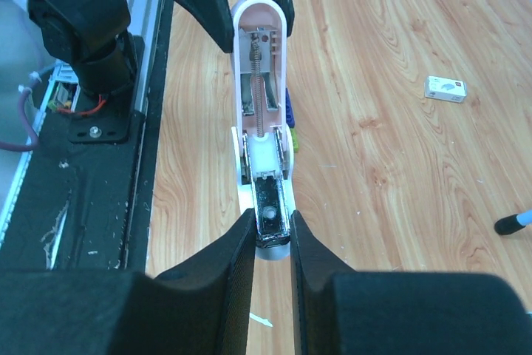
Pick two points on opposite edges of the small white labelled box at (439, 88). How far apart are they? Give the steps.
Physical span ≈ 6.2 cm
Endpoints: (425, 86), (466, 92)
Apparent span = √((466 - 425)² + (92 - 86)²) = 41 px
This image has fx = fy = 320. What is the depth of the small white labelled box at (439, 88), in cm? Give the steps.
Distance = focal length × physical span / apparent span = 320 × 6.2 / 41 = 48.4 cm
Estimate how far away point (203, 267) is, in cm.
8.2
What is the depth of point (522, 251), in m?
0.365
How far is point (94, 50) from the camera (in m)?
0.346
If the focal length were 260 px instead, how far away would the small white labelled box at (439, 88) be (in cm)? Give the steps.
Distance = focal length × physical span / apparent span = 260 × 6.2 / 41 = 39.3 cm
